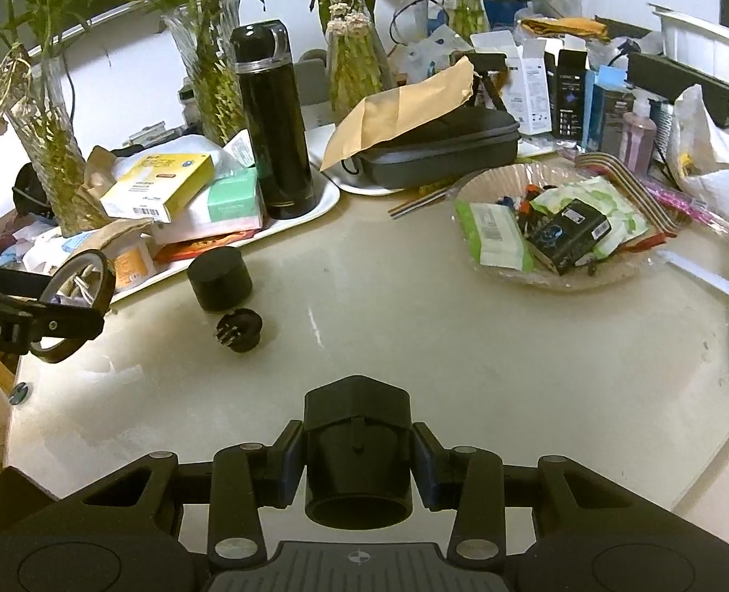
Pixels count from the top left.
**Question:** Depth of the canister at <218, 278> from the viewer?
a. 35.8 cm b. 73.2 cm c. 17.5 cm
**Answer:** a

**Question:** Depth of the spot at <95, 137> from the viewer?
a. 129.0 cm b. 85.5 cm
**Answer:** b

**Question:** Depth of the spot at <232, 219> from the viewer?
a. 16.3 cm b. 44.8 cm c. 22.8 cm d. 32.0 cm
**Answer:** b

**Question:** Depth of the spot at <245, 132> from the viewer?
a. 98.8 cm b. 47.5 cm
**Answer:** b

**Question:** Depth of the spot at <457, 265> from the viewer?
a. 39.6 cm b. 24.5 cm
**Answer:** a

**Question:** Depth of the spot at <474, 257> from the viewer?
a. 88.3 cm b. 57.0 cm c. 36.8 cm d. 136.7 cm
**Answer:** c

